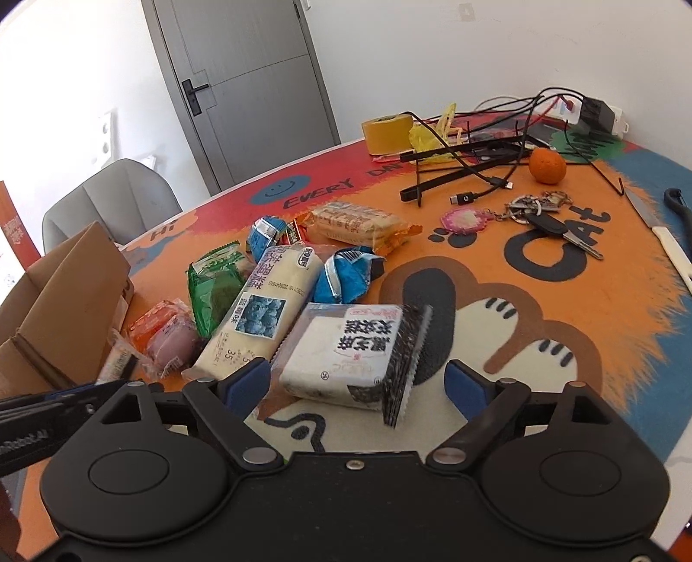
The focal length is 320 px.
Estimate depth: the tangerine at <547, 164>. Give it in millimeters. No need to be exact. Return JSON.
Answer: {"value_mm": 274}
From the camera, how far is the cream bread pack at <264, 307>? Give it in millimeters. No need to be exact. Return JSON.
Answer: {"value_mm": 196}
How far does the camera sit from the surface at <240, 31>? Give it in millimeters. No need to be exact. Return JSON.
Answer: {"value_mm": 1326}
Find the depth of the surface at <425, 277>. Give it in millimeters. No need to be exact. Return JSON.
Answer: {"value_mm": 225}
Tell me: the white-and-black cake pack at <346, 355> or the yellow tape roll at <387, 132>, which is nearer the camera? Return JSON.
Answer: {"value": "white-and-black cake pack"}
